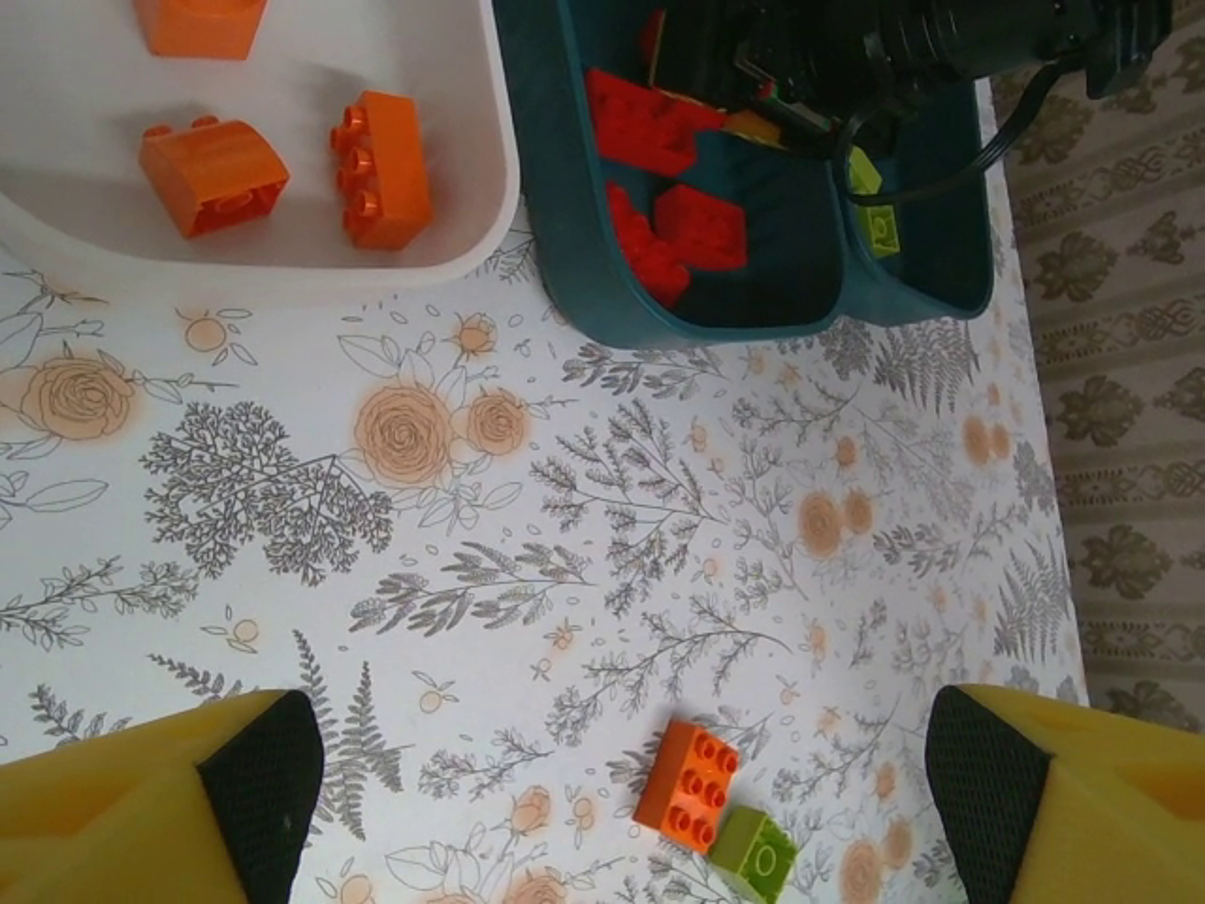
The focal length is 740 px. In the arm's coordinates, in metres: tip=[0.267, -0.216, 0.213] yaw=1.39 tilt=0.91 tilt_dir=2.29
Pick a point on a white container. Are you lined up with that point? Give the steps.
White container: pixel (482, 191)
Spot straight below the gripper: (254, 657)
Error right in the image ≈ 0.048 m
Error up in the image ≈ 0.160 m
Image right, in the arm's axes = (cos(yaw), sin(yaw)) = (cos(1.39), sin(1.39)) = (0.180, 0.984)
Image up, in the arm's axes = (-sin(yaw), cos(yaw)) = (-0.984, 0.180)
Move = error right × image right + error up × image up = 0.048 × (0.180, 0.984) + 0.160 × (-0.984, 0.180) = (-0.149, 0.076) m
Goal = tip + move = (0.267, -0.216) + (-0.149, 0.076) = (0.118, -0.140) m
Distance to move = √((-0.149)² + 0.076²) = 0.167 m
Lined up (within 0.02 m)? 0.167 ≥ 0.02, so no
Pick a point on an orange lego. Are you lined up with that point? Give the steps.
Orange lego: pixel (691, 786)
Spot straight below the gripper: (254, 657)
Error right in the image ≈ 0.179 m
Error up in the image ≈ -0.062 m
Image right, in the arm's axes = (cos(yaw), sin(yaw)) = (cos(1.39), sin(1.39)) = (0.180, 0.984)
Image up, in the arm's axes = (-sin(yaw), cos(yaw)) = (-0.984, 0.180)
Move = error right × image right + error up × image up = 0.179 × (0.180, 0.984) + (-0.062) × (-0.984, 0.180) = (0.093, 0.165) m
Goal = tip + move = (0.267, -0.216) + (0.093, 0.165) = (0.360, -0.051) m
Distance to move = √(0.093² + 0.165²) = 0.189 m
Lined up (within 0.02 m)? 0.189 ≥ 0.02, so no
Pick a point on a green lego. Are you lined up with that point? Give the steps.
Green lego: pixel (761, 854)
Spot straight below the gripper: (254, 657)
Error right in the image ≈ 0.231 m
Error up in the image ≈ -0.102 m
Image right, in the arm's axes = (cos(yaw), sin(yaw)) = (cos(1.39), sin(1.39)) = (0.180, 0.984)
Image up, in the arm's axes = (-sin(yaw), cos(yaw)) = (-0.984, 0.180)
Move = error right × image right + error up × image up = 0.231 × (0.180, 0.984) + (-0.102) × (-0.984, 0.180) = (0.142, 0.209) m
Goal = tip + move = (0.267, -0.216) + (0.142, 0.209) = (0.409, -0.007) m
Distance to move = √(0.142² + 0.209²) = 0.253 m
Lined up (within 0.02 m)? 0.253 ≥ 0.02, so no
